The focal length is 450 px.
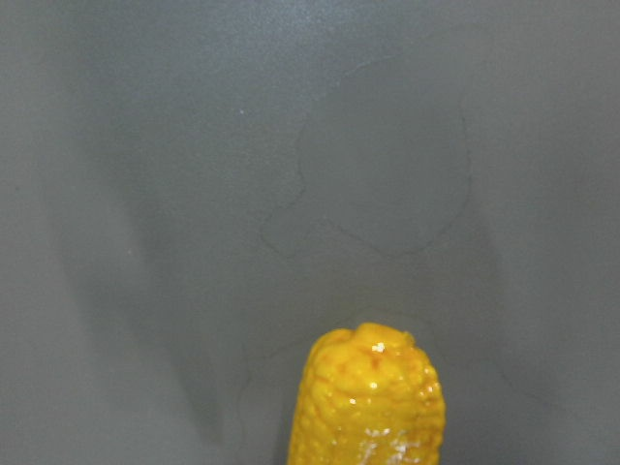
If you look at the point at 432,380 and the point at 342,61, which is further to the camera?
the point at 342,61

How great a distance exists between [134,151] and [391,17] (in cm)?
10.6

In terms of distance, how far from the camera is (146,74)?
6.48 inches

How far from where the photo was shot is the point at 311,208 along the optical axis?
0.540 ft

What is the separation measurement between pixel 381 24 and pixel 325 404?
0.426 feet

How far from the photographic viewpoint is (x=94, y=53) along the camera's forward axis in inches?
6.50

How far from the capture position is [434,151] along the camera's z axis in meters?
0.161

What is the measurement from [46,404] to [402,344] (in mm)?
140

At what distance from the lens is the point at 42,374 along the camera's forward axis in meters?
0.174

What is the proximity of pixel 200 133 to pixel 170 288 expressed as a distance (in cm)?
5.9

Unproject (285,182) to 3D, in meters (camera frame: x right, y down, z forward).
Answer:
(-0.009, -0.018, 0.164)

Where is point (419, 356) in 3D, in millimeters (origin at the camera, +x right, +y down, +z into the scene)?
(34, 40, 140)

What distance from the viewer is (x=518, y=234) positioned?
0.161m

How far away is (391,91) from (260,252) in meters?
0.076

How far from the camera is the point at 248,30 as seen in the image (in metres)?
0.162

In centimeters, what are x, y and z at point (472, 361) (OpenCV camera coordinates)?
(6.0, 4.8, 16.5)

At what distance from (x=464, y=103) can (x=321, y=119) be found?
5.1 cm

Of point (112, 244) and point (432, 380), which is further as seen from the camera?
point (112, 244)

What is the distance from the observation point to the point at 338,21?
0.526 feet

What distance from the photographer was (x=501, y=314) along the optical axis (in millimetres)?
163

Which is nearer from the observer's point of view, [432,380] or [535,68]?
[432,380]
